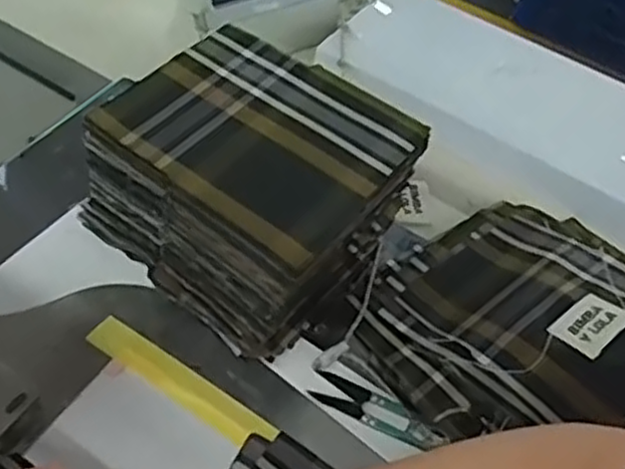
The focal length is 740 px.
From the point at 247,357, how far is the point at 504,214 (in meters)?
0.25

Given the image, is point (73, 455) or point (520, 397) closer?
point (73, 455)

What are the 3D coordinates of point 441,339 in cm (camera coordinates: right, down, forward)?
(8.7, 7.1, 51.1)

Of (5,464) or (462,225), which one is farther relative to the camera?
(462,225)

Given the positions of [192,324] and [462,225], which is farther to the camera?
[462,225]

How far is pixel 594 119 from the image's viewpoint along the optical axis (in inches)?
28.90

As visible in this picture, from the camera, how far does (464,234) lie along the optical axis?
1.929 feet

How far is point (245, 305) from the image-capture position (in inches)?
17.58

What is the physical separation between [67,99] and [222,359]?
0.30 m

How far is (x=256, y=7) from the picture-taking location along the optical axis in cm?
71.8

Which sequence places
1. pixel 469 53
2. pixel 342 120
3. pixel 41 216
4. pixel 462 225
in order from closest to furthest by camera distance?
pixel 342 120 < pixel 41 216 < pixel 462 225 < pixel 469 53

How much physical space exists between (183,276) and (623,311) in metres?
0.29

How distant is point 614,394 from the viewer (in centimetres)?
48.1

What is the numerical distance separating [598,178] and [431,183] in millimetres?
224

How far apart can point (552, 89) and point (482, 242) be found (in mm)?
237

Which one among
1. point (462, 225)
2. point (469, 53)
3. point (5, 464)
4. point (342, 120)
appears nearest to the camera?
point (5, 464)

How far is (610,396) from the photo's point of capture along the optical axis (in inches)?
18.89

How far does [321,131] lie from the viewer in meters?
0.47

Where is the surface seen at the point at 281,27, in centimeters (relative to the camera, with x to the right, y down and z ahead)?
(-3.1, -20.5, 73.0)

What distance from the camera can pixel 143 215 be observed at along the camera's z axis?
0.48 metres

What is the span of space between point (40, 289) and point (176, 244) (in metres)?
0.12

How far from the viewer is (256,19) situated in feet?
2.38

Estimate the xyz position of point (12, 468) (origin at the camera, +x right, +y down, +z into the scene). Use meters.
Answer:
(-0.176, 0.138, 0.421)
